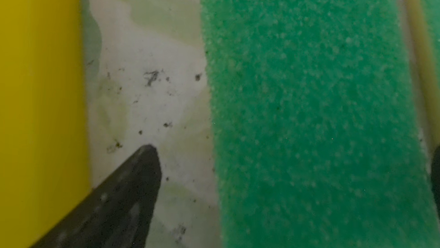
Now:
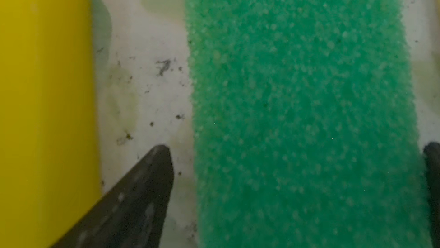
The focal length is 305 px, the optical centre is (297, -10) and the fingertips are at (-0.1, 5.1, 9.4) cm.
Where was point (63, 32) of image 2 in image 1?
[55, 46]
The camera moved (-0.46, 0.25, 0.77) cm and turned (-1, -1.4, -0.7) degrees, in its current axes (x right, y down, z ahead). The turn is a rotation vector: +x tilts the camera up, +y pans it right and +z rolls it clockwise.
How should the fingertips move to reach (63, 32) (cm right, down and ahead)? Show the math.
Same point in image 1: (55, 46)
Lens distortion: small
Corrected for the turn = (55, 46) rotated by (1, 1.4, 0.7) degrees = (67, 37)
Disparity in y = 37 - 32 = 5 px, too small to triangulate
Depth ≈ 9.6 cm
Right of the camera = (x - centre x) × depth / focal length = (63 - 297) × 9.6 / 305 = -7.4 cm
Down from the camera = (y - centre y) × depth / focal length = (32 - (-10)) × 9.6 / 305 = 1.3 cm
Offset = (right, down, depth) - fingertips = (-7.4, 1.3, 9.6) - (-0.1, 5.1, 9.4) = (-7.3, -3.8, 0.2) cm
Would the fingertips close on that exact spot? no
